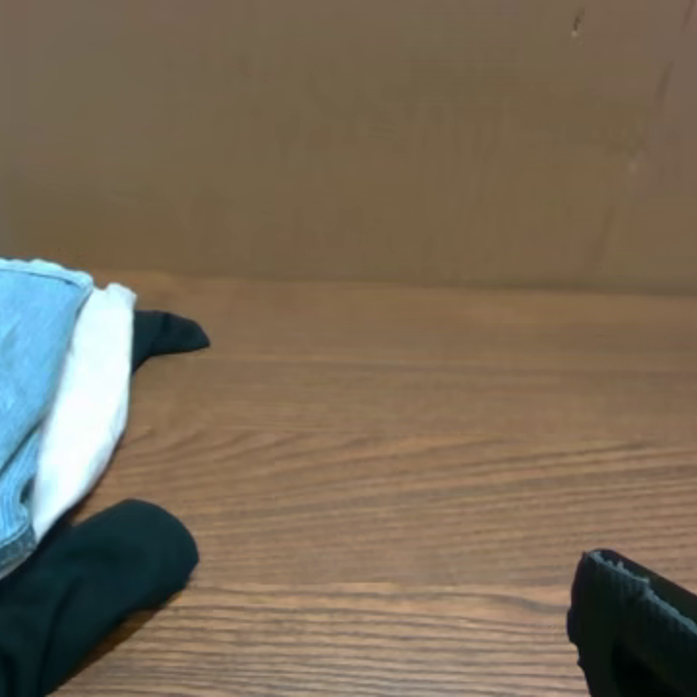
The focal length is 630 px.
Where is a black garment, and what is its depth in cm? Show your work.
Pixel: (109, 564)
Edge pixels: (27, 560), (95, 645)
Size in pixels = √((95 − 27)² + (645 − 560)²) = 109 px
Physical size ≈ 4.7 cm
Depth = focal length × physical size / size in pixels = 630 × 4.7 / 109 = 27.2 cm
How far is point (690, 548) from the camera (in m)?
0.342
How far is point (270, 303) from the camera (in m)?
0.575
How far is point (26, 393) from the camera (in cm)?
32.7
